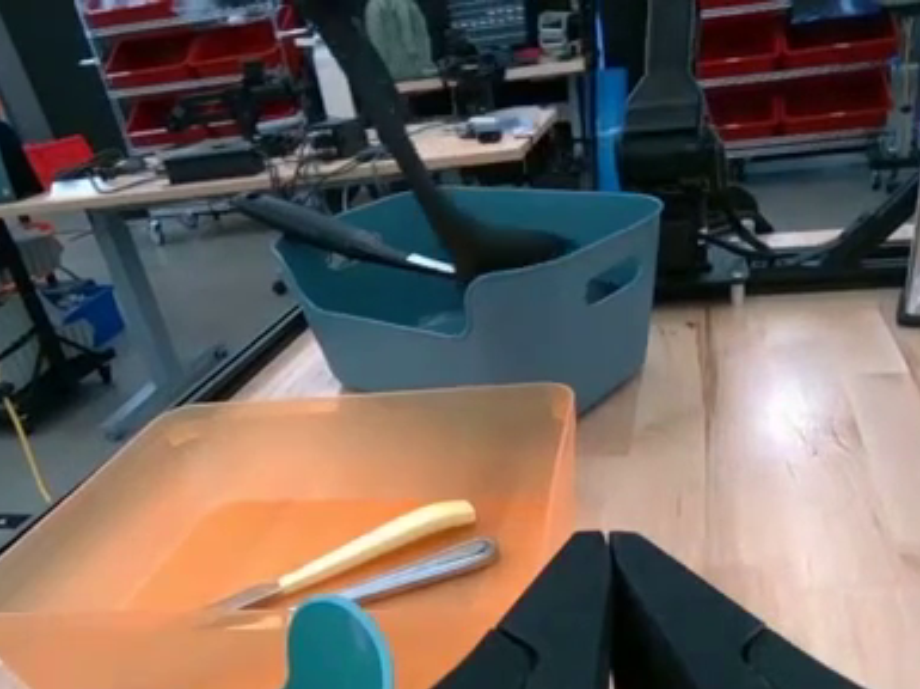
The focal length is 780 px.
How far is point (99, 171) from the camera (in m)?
2.725
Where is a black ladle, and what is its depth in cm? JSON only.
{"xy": [481, 252], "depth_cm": 49.8}
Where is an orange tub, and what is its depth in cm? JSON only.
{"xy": [242, 486], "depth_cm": 49.0}
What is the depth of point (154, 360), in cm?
324.0
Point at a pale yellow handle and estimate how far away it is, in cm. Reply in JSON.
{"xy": [433, 517], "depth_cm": 43.2}
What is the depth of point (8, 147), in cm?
254.0
